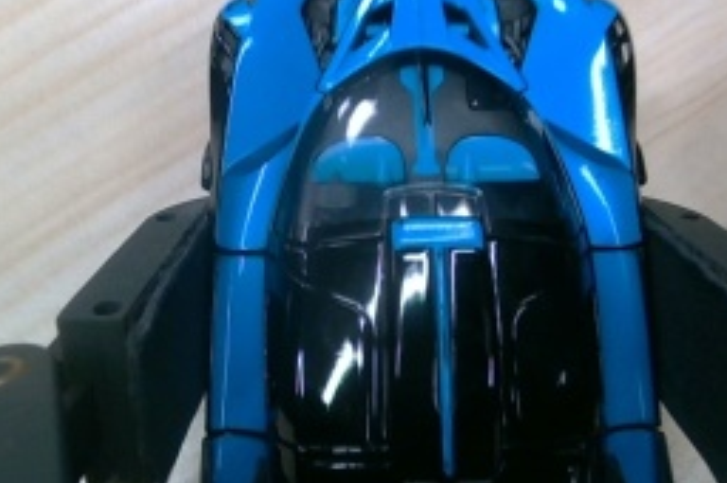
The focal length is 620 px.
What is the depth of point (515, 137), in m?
0.085
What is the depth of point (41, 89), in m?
0.132
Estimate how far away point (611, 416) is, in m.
0.075
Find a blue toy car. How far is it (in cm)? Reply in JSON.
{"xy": [433, 402], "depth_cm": 7.1}
